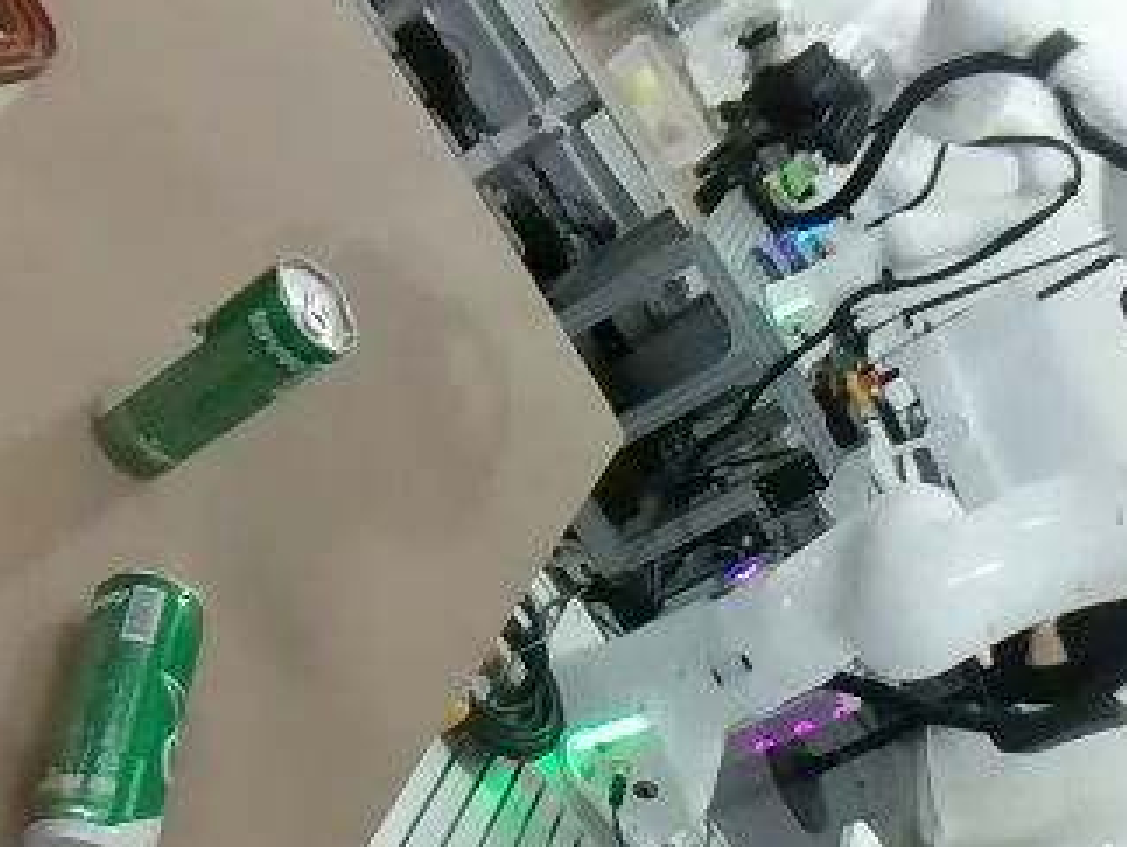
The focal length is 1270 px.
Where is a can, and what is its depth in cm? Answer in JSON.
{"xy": [103, 789], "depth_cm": 49.7}
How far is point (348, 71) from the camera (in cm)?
129.1
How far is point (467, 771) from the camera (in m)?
1.08
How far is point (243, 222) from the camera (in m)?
0.94
